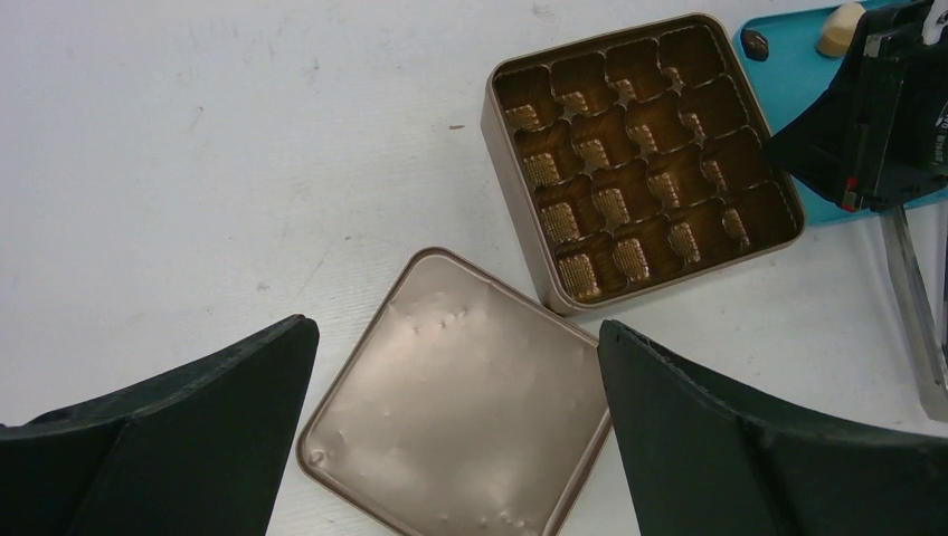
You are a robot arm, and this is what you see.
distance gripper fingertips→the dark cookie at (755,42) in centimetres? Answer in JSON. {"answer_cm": 41.1}
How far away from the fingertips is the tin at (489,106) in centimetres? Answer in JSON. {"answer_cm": 24.7}
